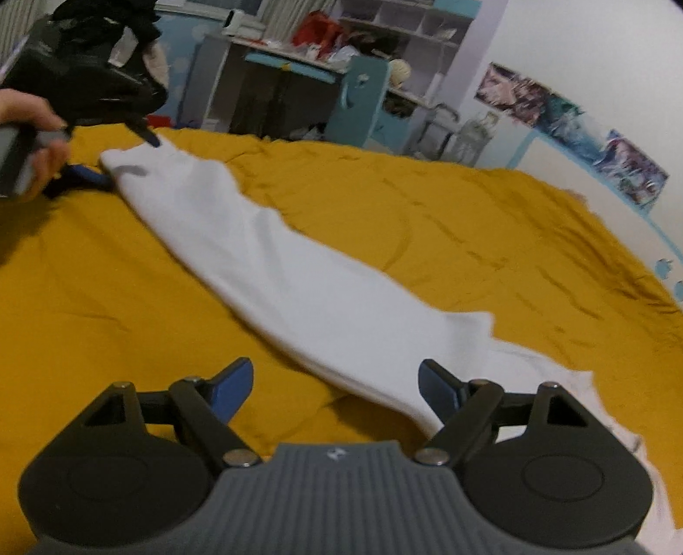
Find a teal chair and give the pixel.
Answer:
(358, 102)

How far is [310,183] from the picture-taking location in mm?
449

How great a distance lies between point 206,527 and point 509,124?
2.105 m

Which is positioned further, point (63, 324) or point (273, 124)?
point (273, 124)

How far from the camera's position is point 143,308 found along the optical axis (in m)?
0.174

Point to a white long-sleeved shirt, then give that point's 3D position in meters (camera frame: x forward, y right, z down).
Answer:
[297, 289], at (0.261, -0.036, 0.010)

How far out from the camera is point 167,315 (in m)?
0.183

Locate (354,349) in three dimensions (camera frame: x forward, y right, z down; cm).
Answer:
(22.9, 0.9, 5.1)

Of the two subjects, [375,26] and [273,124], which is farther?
[273,124]

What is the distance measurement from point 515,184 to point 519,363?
117.1 centimetres

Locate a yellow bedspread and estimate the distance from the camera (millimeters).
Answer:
(428,220), 570 millimeters

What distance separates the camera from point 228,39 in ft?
4.633

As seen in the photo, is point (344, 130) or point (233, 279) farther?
point (344, 130)

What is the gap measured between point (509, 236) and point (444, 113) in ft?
3.484

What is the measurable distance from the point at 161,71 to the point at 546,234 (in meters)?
2.011

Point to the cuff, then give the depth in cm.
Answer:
[136, 159], 29.4 cm

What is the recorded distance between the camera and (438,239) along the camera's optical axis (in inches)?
20.81

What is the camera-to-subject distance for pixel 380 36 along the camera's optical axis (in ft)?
6.531

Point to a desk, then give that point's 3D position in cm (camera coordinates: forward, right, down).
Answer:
[301, 69], at (168.0, -23.8, -127.1)

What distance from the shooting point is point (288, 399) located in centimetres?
19.0

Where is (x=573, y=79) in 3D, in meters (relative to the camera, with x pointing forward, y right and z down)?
(1.248, 1.332, -1.147)

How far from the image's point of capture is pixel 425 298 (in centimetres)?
36.7
